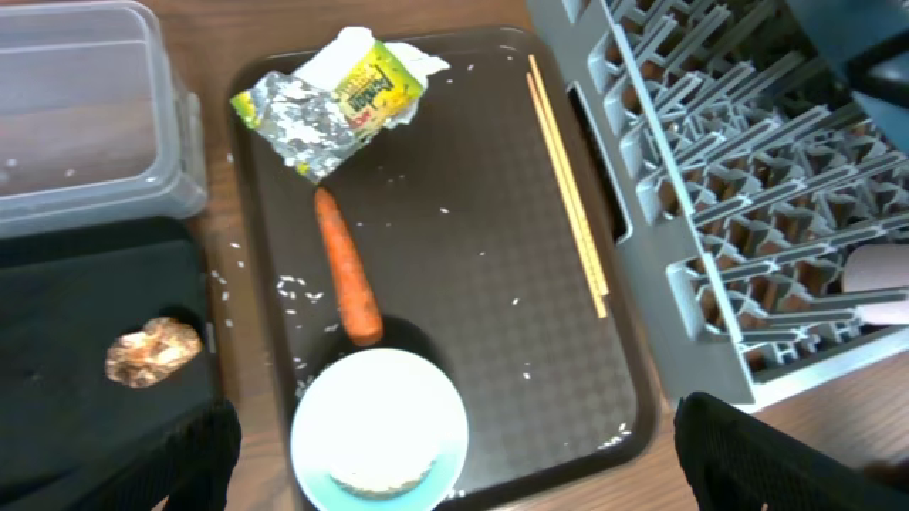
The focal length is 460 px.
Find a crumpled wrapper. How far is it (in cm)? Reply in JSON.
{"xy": [333, 100], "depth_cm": 39.3}
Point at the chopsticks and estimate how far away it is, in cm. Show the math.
Position in the image: (568, 185)
Edges: (529, 57), (606, 314)
Span in the image = √((606 − 529)² + (314 − 57)²) = 268 px
Real span ≈ 25.5 cm
Distance from the camera = focal length × real span / span in the image = 460 × 25.5 / 268 = 43.8 cm
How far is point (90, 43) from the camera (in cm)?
32.2
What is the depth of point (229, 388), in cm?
35.4
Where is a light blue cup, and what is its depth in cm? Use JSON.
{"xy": [378, 440], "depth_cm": 35.1}
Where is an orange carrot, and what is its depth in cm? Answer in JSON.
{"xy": [348, 267], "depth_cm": 36.3}
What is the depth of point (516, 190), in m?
0.420
